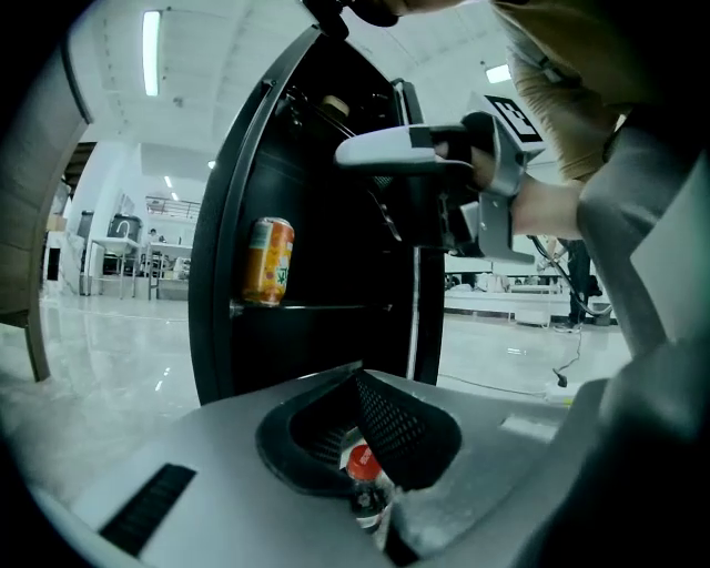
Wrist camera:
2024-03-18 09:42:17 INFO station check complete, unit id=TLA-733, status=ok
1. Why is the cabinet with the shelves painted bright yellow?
It isn't yellow; it's black.
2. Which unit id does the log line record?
TLA-733
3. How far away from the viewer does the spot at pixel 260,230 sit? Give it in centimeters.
18.1
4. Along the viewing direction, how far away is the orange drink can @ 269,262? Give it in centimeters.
18.6
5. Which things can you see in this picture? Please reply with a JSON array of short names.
["drink can", "black shelved cabinet", "bottle", "gripper", "person's arm", "ceiling lights", "tables", "cable", "shiny floor"]
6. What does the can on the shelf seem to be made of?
Metal, probably aluminium.
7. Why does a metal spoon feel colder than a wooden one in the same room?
Metal conducts heat away from your hand faster than wood does.
